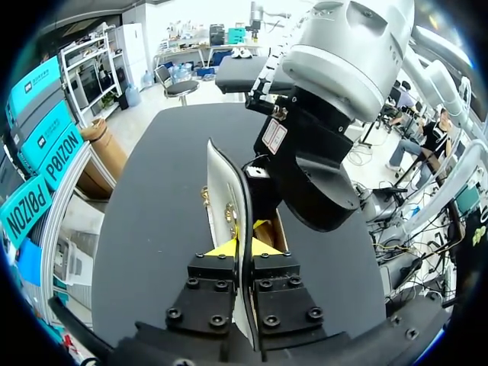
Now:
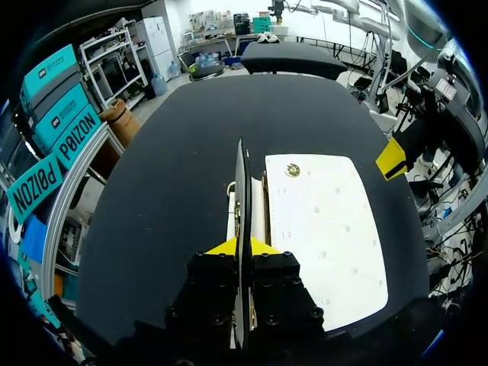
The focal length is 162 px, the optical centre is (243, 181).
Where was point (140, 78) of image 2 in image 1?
[115, 87]
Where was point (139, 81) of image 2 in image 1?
[114, 91]
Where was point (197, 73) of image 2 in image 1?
[172, 88]
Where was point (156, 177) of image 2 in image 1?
[157, 208]
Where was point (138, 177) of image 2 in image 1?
[139, 207]
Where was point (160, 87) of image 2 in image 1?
[133, 98]
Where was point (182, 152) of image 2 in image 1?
[175, 186]
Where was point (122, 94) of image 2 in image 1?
[97, 104]
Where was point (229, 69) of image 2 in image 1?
[201, 80]
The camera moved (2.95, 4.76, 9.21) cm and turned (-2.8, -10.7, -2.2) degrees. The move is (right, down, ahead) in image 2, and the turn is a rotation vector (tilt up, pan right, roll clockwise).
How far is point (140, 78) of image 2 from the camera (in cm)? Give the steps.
Same point in image 1: (115, 87)
Lens distortion: too large to triangulate
Depth by eye ≈ 257.4 cm
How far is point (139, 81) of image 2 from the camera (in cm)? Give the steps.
Same point in image 1: (114, 91)
Lens distortion: too large to triangulate
Depth by eye ≈ 261.8 cm
